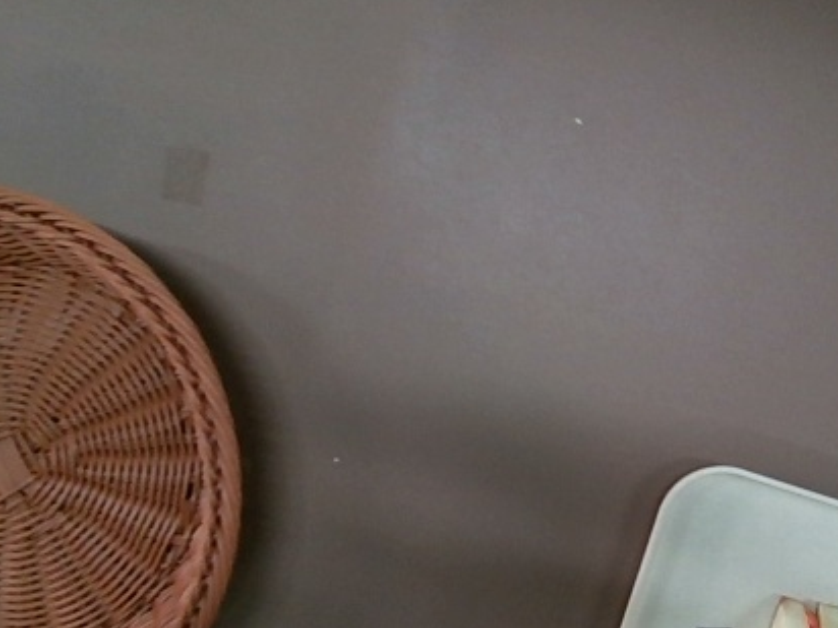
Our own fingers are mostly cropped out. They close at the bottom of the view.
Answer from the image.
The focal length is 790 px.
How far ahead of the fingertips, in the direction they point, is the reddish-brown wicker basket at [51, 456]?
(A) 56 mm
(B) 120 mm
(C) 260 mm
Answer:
(C)
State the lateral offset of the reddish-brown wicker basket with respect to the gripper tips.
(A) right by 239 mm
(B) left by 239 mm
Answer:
(B)
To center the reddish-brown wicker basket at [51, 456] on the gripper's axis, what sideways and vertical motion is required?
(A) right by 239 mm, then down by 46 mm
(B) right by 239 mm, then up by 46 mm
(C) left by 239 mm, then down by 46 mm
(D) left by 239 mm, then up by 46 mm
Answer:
(C)
